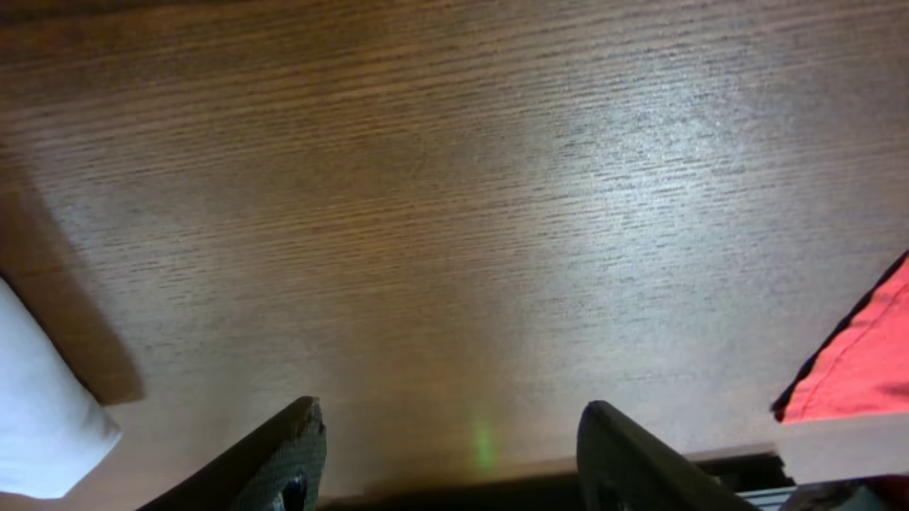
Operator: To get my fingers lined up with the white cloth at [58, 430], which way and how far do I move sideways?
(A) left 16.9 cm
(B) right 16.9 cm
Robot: A
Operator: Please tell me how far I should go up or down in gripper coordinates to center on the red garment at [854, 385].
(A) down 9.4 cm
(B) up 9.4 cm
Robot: A
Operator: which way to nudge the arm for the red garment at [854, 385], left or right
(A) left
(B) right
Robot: B
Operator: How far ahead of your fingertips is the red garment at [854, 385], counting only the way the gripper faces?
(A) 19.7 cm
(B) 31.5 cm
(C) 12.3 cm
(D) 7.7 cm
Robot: C
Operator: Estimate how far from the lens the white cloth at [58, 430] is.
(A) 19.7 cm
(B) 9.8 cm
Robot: A
